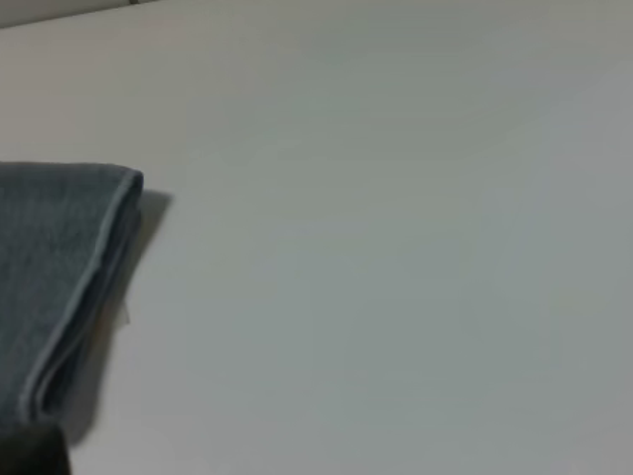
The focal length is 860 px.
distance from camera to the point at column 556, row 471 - 14.9 inches
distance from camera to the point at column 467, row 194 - 19.5 inches
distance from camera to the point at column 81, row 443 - 16.5 inches
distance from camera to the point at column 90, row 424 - 16.8 inches
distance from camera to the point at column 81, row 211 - 19.9 inches
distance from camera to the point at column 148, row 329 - 18.1 inches
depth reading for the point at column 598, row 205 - 18.8 inches
